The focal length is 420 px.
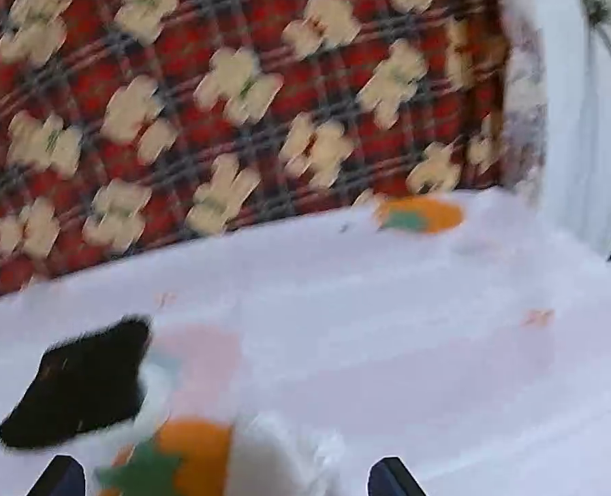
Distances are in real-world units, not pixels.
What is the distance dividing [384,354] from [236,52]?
0.924ft

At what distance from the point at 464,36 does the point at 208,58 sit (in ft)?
0.843

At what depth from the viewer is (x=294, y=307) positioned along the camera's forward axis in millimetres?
284

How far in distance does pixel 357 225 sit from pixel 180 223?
0.173 m

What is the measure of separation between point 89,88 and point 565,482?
0.426 m

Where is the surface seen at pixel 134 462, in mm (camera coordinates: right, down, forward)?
(-81, 102, 169)

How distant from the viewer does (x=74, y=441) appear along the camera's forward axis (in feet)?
0.601

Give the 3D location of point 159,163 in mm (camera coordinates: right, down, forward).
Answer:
(-132, -84, 372)

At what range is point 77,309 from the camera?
0.327 m

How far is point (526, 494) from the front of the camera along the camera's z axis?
136 mm

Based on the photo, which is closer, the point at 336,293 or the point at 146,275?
the point at 336,293

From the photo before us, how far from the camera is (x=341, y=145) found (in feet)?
1.353

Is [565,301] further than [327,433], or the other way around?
[565,301]

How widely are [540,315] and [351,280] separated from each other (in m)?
0.139

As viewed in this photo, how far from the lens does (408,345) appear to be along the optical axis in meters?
0.234

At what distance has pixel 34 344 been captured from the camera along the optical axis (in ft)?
0.927

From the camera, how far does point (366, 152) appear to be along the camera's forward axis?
0.420 m

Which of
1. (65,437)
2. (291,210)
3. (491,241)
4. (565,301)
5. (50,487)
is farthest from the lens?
(291,210)

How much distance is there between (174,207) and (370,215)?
0.193 m

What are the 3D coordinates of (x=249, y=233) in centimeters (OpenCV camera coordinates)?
(-5.5, -1.5, 41.4)

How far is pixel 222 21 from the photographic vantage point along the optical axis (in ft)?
1.075

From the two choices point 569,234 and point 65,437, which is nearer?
point 65,437

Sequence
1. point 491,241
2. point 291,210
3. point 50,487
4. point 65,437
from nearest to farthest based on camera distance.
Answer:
1. point 50,487
2. point 65,437
3. point 491,241
4. point 291,210
